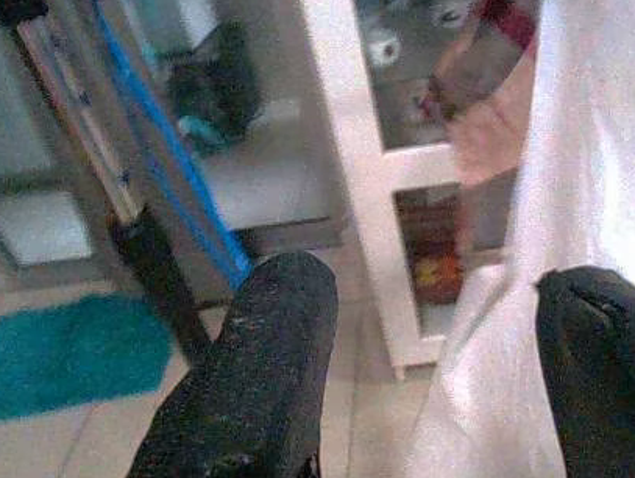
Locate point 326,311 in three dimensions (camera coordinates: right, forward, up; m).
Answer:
(0.002, 0.088, -0.010)

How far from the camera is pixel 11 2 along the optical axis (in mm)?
307

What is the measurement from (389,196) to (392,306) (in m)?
0.212

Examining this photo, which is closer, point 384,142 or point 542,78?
point 542,78

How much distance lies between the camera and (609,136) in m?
0.313

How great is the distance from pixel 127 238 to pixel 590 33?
288 millimetres

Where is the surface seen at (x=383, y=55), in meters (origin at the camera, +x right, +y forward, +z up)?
(0.087, 0.816, 0.239)

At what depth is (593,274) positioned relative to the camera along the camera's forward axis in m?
0.084

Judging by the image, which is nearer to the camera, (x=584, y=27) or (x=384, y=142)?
(x=584, y=27)

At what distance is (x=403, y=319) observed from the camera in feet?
3.356

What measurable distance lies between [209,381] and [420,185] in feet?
2.685

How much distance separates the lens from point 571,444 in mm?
82

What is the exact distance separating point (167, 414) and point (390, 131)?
0.810 meters

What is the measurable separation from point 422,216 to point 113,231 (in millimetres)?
634

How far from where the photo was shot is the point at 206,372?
0.234 ft

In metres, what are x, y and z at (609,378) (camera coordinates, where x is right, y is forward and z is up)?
(0.035, 0.071, -0.017)

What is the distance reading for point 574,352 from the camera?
81 mm

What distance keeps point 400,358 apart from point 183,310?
708 mm

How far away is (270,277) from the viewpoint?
3.44 inches

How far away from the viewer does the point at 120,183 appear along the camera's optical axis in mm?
387
